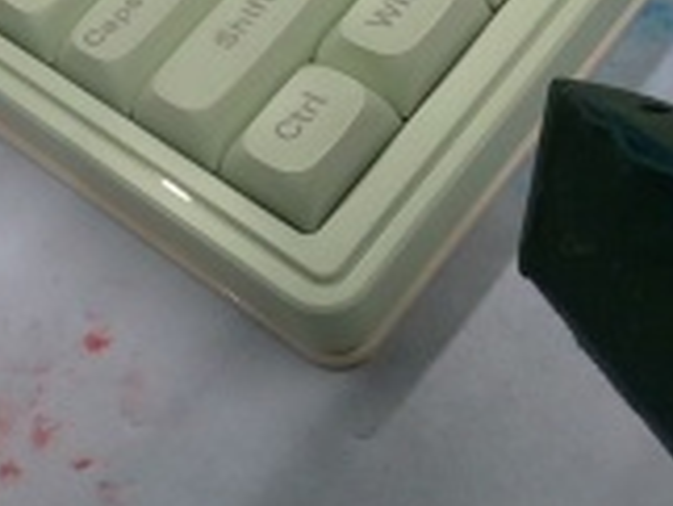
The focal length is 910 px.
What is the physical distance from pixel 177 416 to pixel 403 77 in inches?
2.51

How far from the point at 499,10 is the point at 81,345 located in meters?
0.088

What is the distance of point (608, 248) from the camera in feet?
0.325

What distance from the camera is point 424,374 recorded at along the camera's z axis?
14.5 centimetres

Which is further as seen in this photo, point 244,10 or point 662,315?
point 244,10

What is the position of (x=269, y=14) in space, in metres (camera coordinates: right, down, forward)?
(-0.011, -0.037, 0.140)

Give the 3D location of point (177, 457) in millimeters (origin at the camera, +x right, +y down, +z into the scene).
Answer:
(-25, 32, 144)

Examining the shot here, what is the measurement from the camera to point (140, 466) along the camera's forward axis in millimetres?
144

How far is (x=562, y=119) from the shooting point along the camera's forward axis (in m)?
0.104

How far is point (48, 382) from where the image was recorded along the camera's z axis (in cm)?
15.2

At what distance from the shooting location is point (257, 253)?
0.134m

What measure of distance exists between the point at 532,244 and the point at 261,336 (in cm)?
5.5

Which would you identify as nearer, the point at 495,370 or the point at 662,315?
the point at 662,315

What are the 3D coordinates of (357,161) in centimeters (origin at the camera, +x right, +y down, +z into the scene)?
(0.2, -1.4, 13.5)

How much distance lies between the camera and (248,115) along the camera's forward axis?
5.43 inches

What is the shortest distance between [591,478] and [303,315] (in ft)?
0.148

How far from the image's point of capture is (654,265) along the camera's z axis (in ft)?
0.306

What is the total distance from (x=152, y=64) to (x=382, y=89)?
3.7 cm

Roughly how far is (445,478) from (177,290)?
0.173ft

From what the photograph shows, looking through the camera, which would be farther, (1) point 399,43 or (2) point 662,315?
(1) point 399,43

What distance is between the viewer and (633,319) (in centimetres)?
9.7
